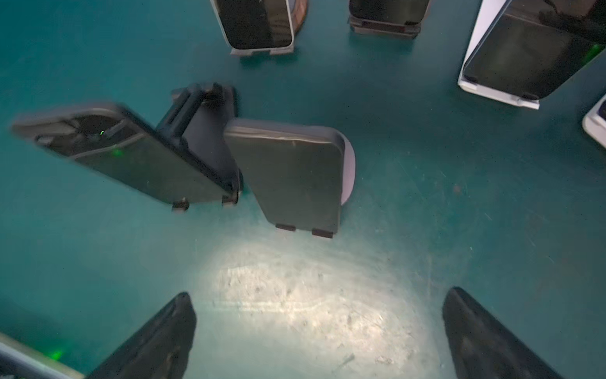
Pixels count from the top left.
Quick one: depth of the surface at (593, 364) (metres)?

0.23 metres

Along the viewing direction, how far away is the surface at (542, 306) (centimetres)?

23 centimetres

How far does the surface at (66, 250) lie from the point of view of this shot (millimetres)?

321 millimetres

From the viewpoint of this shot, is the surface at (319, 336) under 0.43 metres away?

yes

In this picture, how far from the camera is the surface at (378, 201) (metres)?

0.26 metres

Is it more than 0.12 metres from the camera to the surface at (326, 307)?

yes

